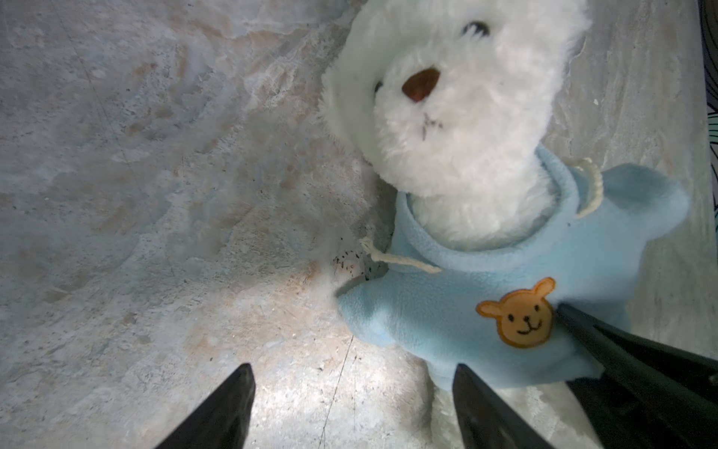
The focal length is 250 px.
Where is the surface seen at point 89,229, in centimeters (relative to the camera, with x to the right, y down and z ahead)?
(-14.3, -0.1, 13.6)

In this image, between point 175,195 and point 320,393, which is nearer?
point 175,195

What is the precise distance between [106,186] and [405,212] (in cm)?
16.8

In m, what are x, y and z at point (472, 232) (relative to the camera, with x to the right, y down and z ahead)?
(0.062, 0.001, 0.132)

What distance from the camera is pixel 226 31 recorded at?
164 mm

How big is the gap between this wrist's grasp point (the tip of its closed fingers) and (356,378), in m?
0.104

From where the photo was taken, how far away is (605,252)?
5.16 inches

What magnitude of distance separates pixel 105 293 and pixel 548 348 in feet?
0.786

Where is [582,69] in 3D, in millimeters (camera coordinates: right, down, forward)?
(273, -180, 300)

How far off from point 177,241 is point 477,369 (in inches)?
7.28

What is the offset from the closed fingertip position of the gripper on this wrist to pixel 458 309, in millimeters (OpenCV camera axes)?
(59, -10, 46)

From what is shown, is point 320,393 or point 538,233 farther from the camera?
point 320,393

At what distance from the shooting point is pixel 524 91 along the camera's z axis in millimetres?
101

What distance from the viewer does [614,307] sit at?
5.33 inches

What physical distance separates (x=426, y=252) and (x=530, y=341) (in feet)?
0.229

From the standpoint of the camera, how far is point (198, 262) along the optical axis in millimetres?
153

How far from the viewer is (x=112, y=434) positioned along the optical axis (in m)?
0.135

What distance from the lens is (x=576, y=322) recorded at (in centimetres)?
12.5

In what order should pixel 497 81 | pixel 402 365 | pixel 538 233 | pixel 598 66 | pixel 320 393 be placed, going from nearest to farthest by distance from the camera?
pixel 497 81, pixel 538 233, pixel 320 393, pixel 402 365, pixel 598 66

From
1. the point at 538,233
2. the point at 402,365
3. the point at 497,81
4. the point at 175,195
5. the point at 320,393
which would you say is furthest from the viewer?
the point at 402,365

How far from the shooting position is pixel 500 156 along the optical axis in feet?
0.369

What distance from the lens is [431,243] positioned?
137 mm

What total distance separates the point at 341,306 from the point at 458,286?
0.082 metres

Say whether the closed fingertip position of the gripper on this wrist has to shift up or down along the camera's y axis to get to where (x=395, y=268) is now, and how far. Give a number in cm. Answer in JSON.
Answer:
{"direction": "up", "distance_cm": 2.8}

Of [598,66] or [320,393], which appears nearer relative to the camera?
[320,393]

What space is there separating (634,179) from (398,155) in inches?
5.90

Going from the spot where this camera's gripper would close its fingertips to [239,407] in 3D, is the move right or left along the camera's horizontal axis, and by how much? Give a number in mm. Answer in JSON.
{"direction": "left", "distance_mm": 35}
